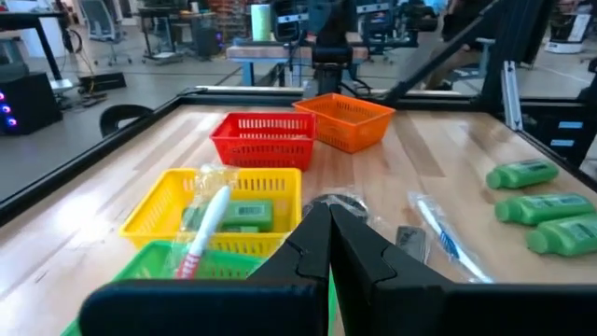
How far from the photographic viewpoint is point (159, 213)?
1.029 ft

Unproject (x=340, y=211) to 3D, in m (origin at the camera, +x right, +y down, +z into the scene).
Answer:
(0.013, 0.013, 0.096)

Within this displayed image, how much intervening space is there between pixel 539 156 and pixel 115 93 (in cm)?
445.0

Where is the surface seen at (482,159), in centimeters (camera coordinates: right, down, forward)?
(29.3, -1.8, 48.2)

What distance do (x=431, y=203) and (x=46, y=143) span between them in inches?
131.41

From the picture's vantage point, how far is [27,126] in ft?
9.265

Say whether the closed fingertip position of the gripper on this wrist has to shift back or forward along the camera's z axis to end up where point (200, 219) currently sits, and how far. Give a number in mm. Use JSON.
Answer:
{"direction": "forward", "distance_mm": 131}

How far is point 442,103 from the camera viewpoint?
69.2cm

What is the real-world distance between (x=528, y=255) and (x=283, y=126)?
0.374 metres

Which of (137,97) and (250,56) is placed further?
(137,97)

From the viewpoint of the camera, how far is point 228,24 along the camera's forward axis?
4466 millimetres

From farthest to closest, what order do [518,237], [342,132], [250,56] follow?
[250,56] → [342,132] → [518,237]

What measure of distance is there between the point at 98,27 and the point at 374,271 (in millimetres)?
5477

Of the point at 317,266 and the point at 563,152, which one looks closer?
the point at 317,266

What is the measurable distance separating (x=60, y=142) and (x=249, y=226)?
316.1 cm

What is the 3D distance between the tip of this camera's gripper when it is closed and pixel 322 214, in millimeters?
16

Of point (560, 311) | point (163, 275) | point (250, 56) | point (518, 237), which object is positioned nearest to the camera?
point (560, 311)

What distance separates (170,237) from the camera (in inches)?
9.68

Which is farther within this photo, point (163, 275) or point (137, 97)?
point (137, 97)

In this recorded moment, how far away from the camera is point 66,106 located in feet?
11.405

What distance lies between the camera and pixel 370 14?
1.563ft

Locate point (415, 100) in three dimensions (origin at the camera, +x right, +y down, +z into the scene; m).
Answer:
(0.270, -0.164, 0.705)

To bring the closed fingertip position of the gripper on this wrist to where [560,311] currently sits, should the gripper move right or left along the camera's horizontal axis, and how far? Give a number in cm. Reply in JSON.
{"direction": "right", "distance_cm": 2.0}

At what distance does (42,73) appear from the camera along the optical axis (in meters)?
2.940

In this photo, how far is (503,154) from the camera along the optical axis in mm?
498

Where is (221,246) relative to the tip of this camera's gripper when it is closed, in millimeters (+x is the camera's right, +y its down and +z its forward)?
(-75, 44, 139)

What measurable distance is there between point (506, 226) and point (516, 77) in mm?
442
